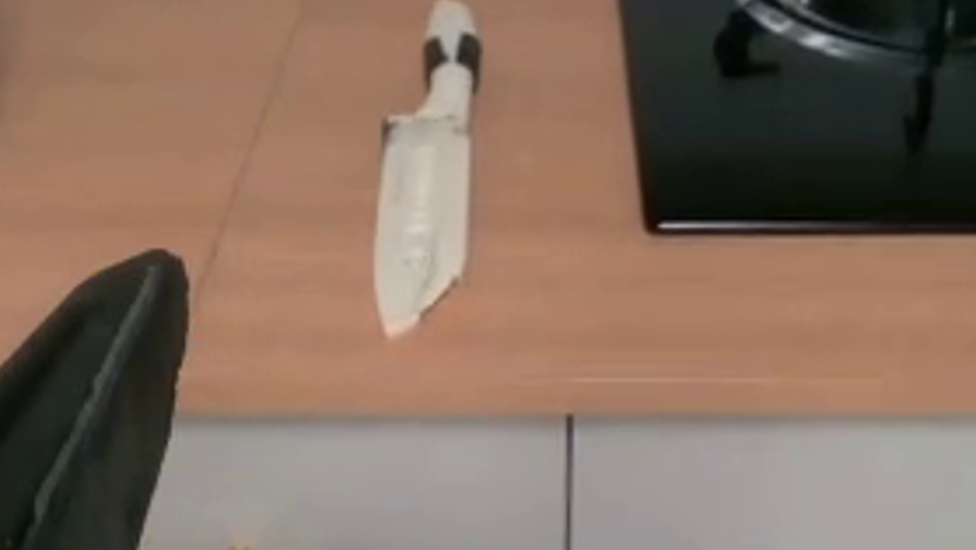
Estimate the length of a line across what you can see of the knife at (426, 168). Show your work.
True size ≈ 3.6 cm
Opposite edges: (384, 165), (468, 171)
Apparent size = √((468 − 384)² + (171 − 165)²) = 84 px
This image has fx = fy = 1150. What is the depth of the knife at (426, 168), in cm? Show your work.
Distance = focal length × true size ÷ apparent size = 1150 × 3.6 ÷ 84 = 49.3 cm
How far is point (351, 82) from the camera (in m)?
0.58
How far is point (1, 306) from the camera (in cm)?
45.6
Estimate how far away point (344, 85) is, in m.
0.58
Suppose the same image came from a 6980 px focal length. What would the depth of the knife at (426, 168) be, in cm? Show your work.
Distance = focal length × true size ÷ apparent size = 6980 × 3.6 ÷ 84 = 299.1 cm
